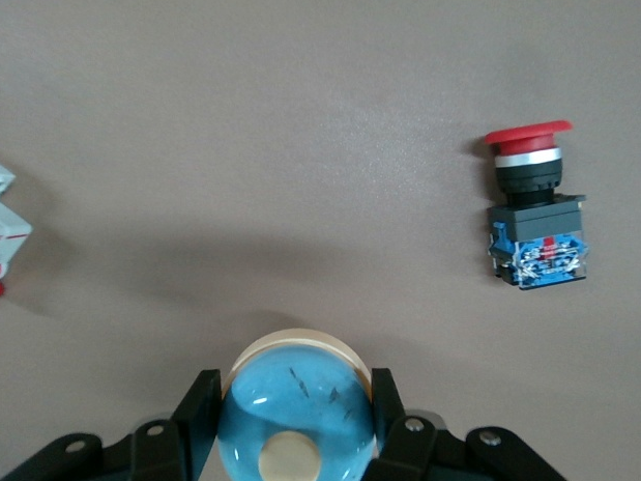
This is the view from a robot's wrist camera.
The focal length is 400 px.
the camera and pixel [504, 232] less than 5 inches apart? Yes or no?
no
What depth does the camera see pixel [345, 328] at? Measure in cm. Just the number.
22.1
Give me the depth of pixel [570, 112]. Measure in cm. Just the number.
21.0
